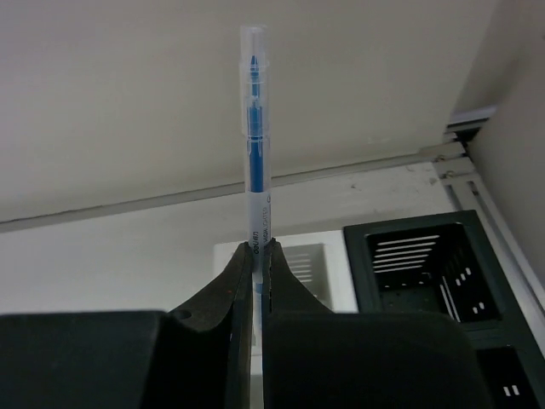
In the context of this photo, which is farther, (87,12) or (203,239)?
(203,239)

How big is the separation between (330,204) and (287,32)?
0.707ft

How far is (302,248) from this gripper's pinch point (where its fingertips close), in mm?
130

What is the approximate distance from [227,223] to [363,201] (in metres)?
0.181

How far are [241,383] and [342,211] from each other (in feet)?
1.248

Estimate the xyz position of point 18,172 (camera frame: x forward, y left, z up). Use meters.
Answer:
(0.435, 0.334, 0.045)

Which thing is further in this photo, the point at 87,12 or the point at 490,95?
the point at 490,95

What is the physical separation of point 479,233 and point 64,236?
1.665 feet

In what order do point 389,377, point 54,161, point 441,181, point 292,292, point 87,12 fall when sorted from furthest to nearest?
point 441,181 > point 54,161 > point 87,12 > point 292,292 > point 389,377

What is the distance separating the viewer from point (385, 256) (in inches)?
11.63

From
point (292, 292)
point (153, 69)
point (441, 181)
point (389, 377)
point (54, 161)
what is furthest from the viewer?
point (441, 181)

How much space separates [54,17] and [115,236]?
0.273m

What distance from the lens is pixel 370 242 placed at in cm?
27.5

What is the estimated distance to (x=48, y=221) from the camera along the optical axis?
0.504 metres

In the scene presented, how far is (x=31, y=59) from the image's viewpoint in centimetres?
31.0

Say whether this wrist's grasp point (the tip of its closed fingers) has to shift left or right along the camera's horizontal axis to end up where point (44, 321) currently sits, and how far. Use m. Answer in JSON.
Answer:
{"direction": "left", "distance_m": 0.018}

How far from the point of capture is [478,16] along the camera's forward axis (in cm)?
31.8

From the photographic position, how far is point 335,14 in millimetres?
302

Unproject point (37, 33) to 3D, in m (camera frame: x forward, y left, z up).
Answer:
(0.291, 0.207, 0.151)

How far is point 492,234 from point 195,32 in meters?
0.404

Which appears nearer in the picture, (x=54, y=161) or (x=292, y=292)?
(x=292, y=292)

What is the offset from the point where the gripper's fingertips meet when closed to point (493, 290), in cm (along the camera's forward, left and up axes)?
(8.2, -15.8, -3.9)

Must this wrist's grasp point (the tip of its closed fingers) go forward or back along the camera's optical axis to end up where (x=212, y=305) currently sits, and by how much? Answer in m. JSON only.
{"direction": "back", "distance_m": 0.068}

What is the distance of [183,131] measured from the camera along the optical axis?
1.321 ft

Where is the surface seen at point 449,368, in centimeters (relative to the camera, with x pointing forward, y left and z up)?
(3.0, -1.6, -1.5)

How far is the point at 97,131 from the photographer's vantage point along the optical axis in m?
0.390

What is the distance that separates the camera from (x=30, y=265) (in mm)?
456
